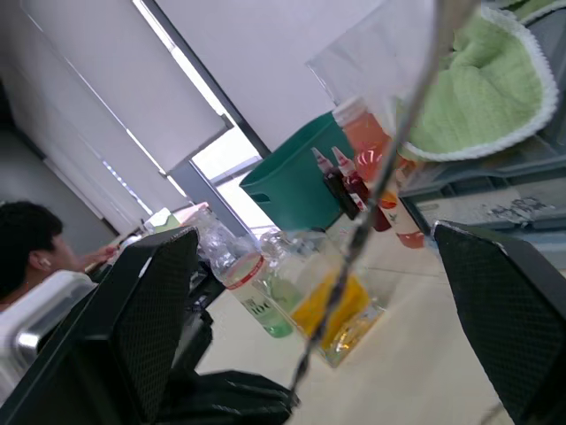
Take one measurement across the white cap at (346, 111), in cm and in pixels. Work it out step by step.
Physical size ≈ 3.8 cm
Endpoints: (335, 119), (364, 101)
Size in the image = √((364 − 335)² + (119 − 101)²) = 34 px
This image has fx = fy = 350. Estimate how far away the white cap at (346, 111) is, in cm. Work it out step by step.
Depth = focal length × physical size ÷ size in the image = 350 × 3.8 ÷ 34 = 39.1 cm
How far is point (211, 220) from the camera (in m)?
0.43
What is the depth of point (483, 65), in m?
0.33
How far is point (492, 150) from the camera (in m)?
0.29
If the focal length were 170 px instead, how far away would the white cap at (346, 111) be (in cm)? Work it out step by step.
Depth = focal length × physical size ÷ size in the image = 170 × 3.8 ÷ 34 = 19.0 cm
